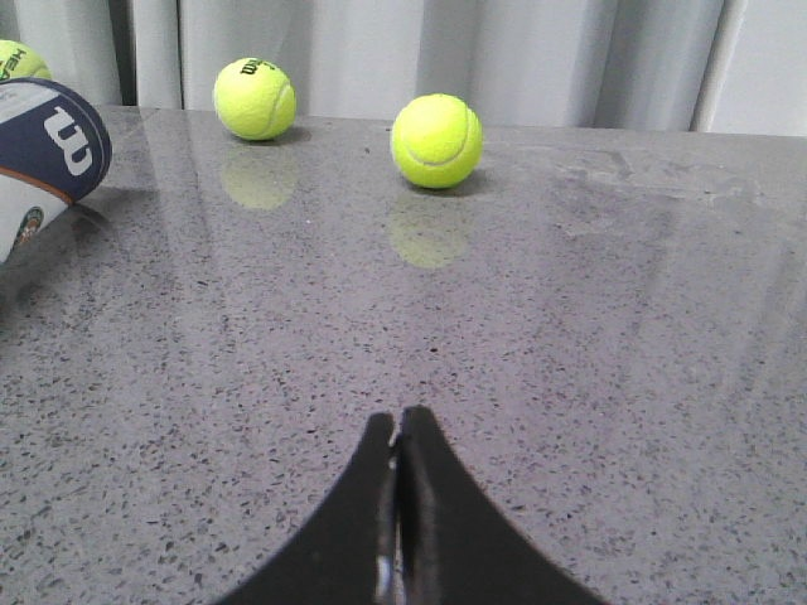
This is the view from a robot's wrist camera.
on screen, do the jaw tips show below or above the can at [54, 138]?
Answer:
In the shot, the jaw tips are below the can at [54, 138].
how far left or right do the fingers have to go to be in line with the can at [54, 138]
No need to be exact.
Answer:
Something like 19 cm to the left.
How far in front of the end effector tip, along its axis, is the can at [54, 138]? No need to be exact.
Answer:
24 cm ahead.
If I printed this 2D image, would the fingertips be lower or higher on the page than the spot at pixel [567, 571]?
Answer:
The fingertips are higher in the 2D image.
